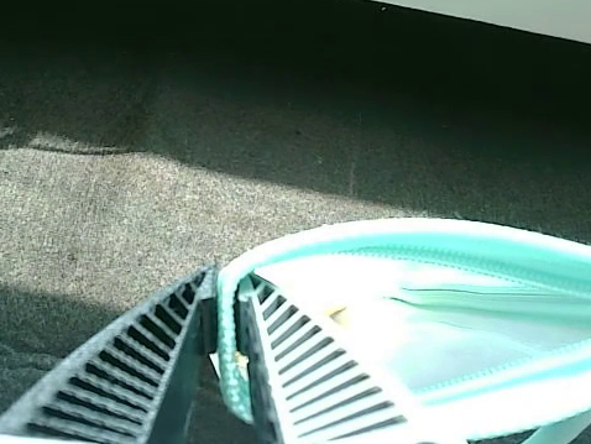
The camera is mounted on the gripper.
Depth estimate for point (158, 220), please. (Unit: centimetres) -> 31.9cm
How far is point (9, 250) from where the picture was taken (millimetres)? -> 305mm
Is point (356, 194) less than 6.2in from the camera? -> no
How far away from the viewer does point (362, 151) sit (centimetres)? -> 33.8cm
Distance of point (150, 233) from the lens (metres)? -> 0.317m
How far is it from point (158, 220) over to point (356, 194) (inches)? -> 4.6in
